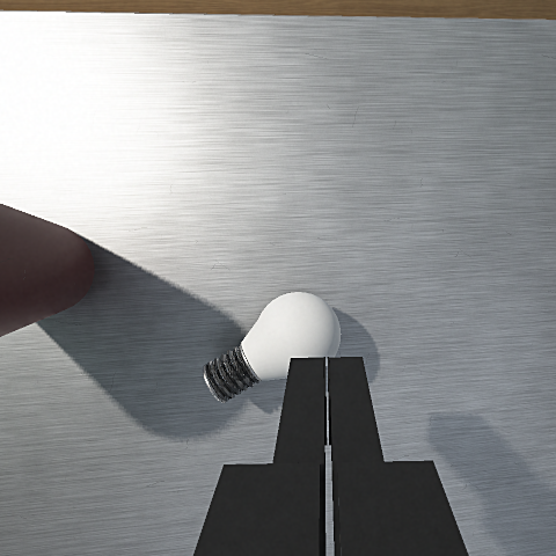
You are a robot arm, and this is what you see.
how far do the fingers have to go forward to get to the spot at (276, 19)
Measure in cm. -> Estimated 15 cm.
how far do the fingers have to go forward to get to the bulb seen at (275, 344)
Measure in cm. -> Estimated 5 cm.
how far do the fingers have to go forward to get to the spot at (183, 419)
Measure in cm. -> Estimated 8 cm.
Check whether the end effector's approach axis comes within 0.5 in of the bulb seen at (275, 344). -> No
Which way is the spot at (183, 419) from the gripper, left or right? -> Going by the photo, left.
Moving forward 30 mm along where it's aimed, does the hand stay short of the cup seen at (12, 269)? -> No
